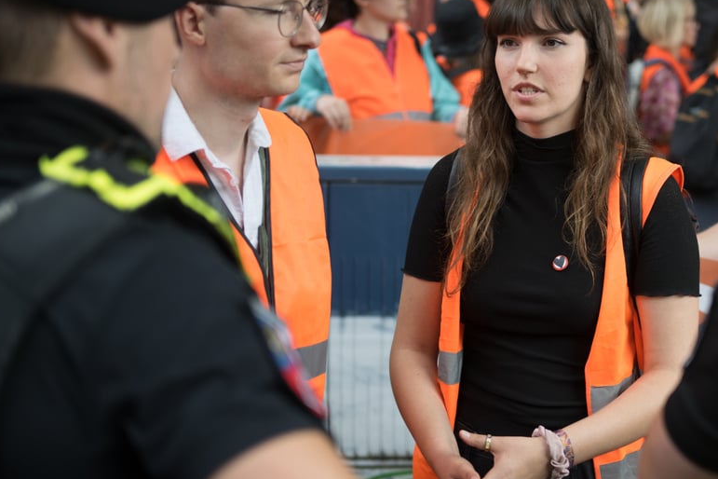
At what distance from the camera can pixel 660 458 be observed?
1388 mm

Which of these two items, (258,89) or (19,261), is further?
(258,89)

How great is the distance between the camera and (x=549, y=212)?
8.18ft

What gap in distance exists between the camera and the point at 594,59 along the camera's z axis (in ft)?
8.53

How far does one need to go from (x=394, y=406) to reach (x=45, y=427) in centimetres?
386

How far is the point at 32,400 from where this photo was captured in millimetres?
1058

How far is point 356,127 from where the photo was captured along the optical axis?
518 centimetres

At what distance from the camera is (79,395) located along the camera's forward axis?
106 centimetres

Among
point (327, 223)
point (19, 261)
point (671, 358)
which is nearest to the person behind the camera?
point (19, 261)

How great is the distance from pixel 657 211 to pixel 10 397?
1672mm

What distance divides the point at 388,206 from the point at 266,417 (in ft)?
12.2

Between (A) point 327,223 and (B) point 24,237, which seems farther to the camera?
(A) point 327,223

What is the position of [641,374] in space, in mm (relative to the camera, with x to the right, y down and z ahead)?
(652, 311, 2454)

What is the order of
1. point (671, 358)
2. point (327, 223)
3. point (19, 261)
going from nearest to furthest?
point (19, 261) < point (671, 358) < point (327, 223)

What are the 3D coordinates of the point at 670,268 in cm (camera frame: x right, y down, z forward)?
(69, 6, 233)

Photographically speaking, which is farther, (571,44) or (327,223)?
(327,223)

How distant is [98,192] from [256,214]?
137 cm

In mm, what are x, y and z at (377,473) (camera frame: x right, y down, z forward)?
(86, 1074, 4902)

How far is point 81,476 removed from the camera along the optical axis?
1.07 meters

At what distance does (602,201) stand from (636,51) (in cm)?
813

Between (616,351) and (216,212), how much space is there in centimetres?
137

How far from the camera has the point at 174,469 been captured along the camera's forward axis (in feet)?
3.36

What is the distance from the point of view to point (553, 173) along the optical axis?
2.54 m
